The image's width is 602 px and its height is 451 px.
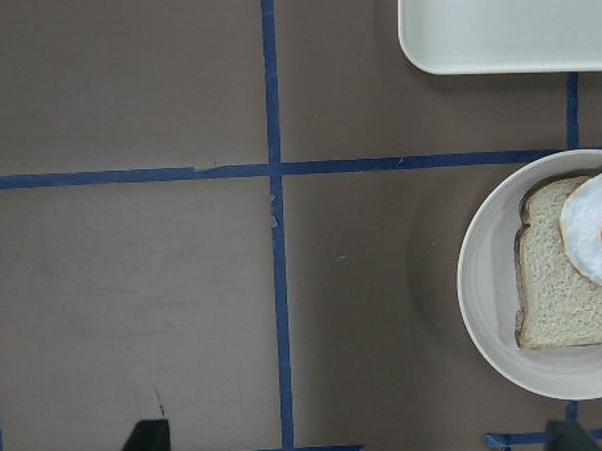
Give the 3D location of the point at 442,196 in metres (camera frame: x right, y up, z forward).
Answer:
(0.115, 0.024, 0.496)

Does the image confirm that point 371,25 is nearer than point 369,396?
Yes

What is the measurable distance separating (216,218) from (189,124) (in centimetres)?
7.7

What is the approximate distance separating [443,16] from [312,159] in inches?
5.95

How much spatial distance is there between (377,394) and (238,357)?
0.393 ft

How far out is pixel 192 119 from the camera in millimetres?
484

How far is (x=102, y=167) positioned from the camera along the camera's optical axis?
0.487m

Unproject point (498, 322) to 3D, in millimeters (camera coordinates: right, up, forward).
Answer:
(161, -79, 500)

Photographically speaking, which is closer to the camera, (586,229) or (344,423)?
(586,229)

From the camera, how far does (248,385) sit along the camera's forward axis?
1.676 feet

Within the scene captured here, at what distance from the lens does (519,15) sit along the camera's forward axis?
47.8 centimetres

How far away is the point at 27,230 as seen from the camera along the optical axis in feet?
1.611

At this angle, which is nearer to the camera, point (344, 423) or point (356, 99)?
point (356, 99)

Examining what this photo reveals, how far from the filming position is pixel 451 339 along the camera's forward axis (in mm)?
510

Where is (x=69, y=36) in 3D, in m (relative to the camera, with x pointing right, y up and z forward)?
(-0.179, 0.147, 0.474)

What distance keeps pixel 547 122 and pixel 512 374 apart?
0.204m

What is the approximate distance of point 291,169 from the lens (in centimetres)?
49.0

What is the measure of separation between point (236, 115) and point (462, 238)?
208 millimetres

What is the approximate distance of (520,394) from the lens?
20.36 inches

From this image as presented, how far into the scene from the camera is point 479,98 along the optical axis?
1.598 feet

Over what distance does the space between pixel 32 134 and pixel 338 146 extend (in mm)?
241
